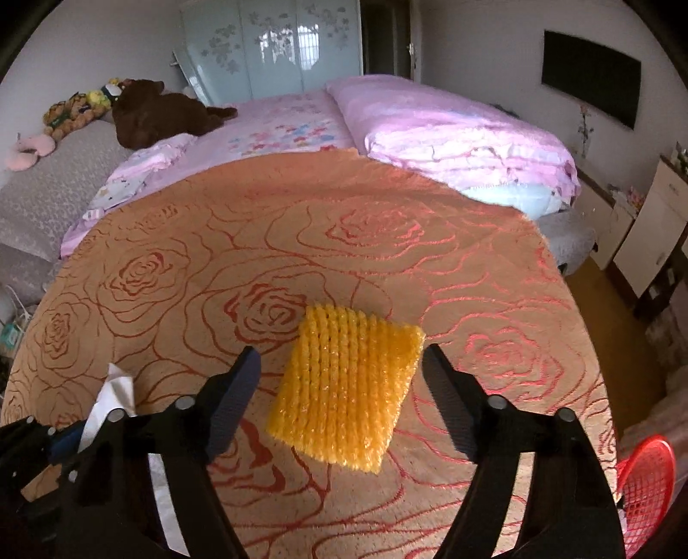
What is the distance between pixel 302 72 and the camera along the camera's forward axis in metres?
2.558

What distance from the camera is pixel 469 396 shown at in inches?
3.00

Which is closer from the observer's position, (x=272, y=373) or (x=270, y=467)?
(x=270, y=467)

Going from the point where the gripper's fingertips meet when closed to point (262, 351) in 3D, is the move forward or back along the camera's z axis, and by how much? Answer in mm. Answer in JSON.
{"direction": "forward", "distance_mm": 21}

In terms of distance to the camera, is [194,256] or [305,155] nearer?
[194,256]

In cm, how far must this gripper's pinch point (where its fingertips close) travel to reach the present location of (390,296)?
6.3

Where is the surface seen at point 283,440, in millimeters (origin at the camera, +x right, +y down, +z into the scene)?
(-27, 73, 105)

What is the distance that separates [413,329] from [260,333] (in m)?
0.092

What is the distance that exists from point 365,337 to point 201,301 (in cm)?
12.5

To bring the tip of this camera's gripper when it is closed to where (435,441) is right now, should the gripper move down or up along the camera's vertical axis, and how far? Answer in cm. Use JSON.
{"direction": "down", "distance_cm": 4.5}

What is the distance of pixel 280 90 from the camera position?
2689mm

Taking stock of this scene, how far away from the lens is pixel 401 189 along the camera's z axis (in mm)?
293

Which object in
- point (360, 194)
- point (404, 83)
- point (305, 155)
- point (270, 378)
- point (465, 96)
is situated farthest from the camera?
point (465, 96)

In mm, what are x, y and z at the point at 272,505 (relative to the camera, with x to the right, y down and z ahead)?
(-34, 108, 92)

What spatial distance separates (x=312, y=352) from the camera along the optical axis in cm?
12.8

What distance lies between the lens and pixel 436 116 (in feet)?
1.940

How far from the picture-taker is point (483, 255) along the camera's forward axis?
0.660 ft

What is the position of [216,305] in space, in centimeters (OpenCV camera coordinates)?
(-8.9, 1.6, 17.4)

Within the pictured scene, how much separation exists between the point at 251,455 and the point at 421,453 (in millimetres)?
86

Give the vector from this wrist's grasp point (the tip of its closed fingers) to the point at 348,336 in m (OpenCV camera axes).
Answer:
(0.003, -0.009, 0.004)

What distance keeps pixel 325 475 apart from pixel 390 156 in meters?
0.624

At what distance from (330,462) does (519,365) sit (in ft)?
0.415

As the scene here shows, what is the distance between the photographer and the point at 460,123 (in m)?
0.577

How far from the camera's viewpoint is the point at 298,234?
22.3 cm

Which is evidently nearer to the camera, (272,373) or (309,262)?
(272,373)

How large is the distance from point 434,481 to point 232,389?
10.5 cm

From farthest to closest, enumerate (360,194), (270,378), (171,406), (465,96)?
(465,96) → (360,194) → (270,378) → (171,406)
